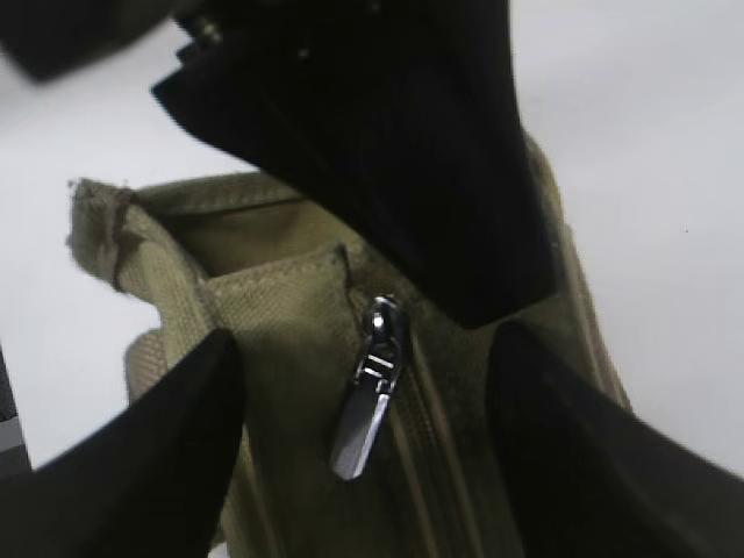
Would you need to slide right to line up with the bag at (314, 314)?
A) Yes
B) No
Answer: B
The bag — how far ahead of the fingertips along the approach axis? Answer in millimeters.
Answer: 17 millimetres
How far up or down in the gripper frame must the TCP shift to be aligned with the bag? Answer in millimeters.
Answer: Up by 6 millimetres
